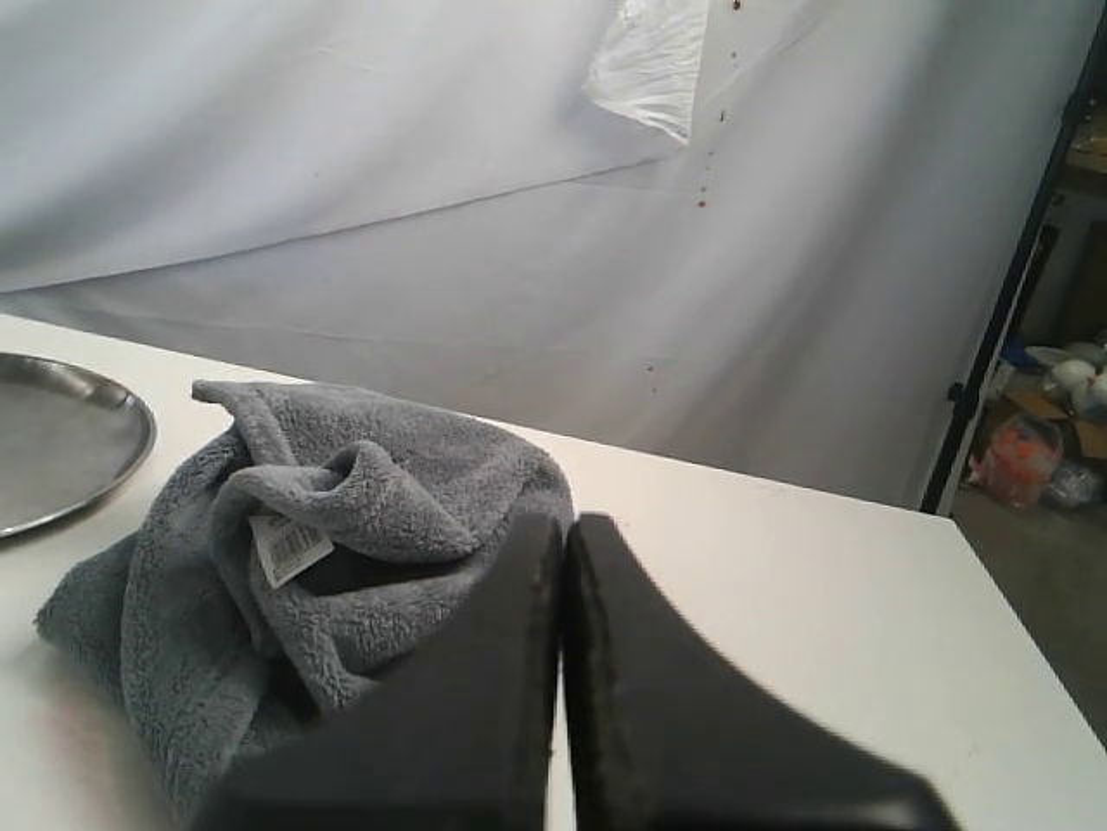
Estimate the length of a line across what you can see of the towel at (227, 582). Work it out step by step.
Real span: about 22.4 cm
Edges: (102, 686), (436, 410)
Span in the image = sqrt((436 - 102)^2 + (686 - 410)^2) = 433 px
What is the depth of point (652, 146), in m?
1.169
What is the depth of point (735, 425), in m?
1.313
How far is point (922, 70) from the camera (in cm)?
115.5
